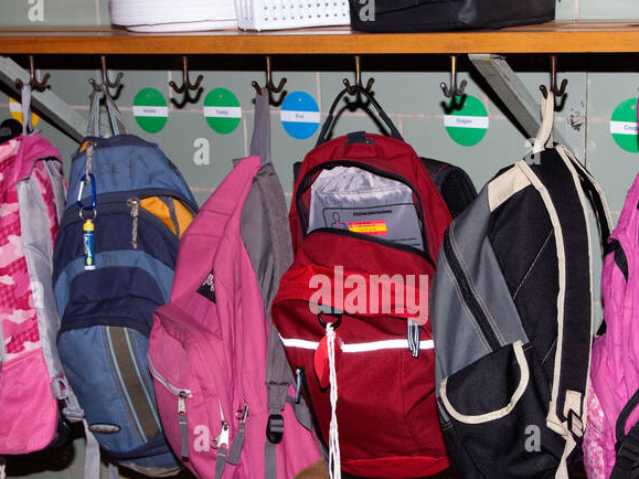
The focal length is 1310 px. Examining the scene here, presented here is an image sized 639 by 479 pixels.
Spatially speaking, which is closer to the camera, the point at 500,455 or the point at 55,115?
the point at 500,455

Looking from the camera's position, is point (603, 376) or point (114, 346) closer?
point (603, 376)

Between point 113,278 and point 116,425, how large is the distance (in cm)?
26

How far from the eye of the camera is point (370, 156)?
2.09m

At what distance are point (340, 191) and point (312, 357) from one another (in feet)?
0.91

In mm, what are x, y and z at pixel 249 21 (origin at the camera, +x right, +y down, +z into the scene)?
(-110, -345, 2118)

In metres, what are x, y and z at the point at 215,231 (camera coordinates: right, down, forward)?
(-0.18, -0.01, 2.24)

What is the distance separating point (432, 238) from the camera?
2.07m

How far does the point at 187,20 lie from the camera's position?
2199mm

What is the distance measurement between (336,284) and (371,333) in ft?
0.31

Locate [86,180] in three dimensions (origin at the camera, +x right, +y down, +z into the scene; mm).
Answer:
(-419, -105, 2390)

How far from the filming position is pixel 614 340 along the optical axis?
1.86m

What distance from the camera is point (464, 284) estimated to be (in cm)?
194

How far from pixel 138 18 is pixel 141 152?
28 cm

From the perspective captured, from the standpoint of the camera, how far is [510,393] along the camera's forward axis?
1.91 metres

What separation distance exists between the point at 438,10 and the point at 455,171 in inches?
13.3

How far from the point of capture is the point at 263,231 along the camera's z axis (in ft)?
7.36

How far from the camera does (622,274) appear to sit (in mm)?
1882

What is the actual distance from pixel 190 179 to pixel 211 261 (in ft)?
1.24

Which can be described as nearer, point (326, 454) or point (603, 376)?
point (603, 376)

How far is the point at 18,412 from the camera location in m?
2.46
